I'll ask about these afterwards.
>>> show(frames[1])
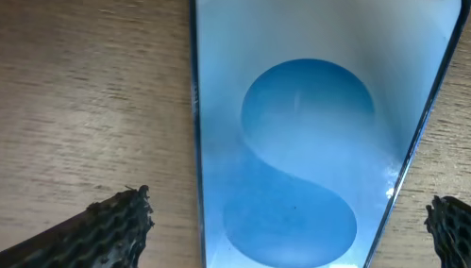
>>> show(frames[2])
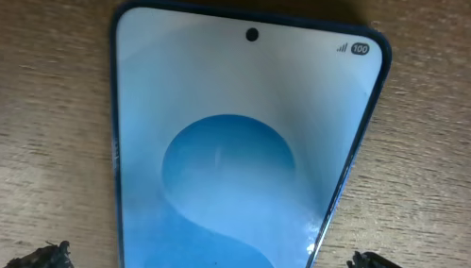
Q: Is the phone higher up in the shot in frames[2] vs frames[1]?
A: no
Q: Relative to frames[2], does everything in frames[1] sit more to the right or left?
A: right
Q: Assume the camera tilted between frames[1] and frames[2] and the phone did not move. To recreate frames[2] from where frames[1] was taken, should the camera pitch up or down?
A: up
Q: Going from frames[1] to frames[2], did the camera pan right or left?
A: right
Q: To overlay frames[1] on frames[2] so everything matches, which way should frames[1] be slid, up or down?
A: down
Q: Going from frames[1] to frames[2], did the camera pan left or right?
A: right
